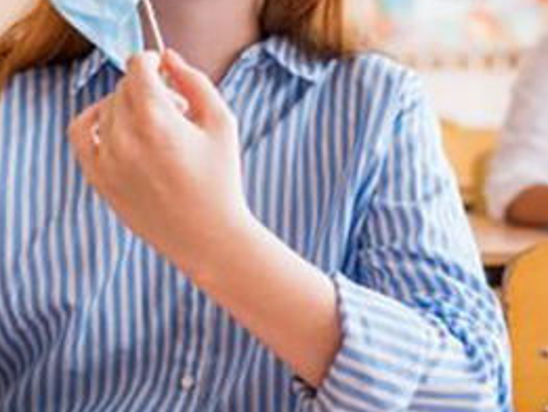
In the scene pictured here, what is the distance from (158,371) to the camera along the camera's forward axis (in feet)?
2.96

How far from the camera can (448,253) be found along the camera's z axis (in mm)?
848

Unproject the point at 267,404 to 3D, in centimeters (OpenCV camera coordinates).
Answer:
(0, 15, 89)

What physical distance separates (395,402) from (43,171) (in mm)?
354

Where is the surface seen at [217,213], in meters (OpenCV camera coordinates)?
(-0.03, 0.00, 0.67)

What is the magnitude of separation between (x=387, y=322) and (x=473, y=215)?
5.80 feet

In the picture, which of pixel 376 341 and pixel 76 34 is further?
pixel 76 34

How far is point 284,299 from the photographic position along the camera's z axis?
0.70 metres

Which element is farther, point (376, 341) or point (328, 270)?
point (328, 270)

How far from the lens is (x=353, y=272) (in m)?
0.91

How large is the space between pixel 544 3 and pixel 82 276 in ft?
19.6

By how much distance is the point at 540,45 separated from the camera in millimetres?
2337

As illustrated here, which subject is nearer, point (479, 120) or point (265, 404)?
point (265, 404)

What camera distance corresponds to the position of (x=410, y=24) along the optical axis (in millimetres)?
6539

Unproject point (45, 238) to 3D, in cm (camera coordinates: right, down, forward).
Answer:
(-18, 2, 90)

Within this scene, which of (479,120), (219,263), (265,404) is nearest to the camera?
(219,263)

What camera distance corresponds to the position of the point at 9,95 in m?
0.93

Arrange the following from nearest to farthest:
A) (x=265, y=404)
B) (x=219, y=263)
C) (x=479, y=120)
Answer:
(x=219, y=263)
(x=265, y=404)
(x=479, y=120)

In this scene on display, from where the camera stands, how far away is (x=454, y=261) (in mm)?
843

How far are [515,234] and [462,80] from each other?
4.66 meters

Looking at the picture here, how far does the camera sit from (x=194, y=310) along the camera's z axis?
90cm

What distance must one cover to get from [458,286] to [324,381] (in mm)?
156

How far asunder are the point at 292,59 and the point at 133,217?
0.31 metres
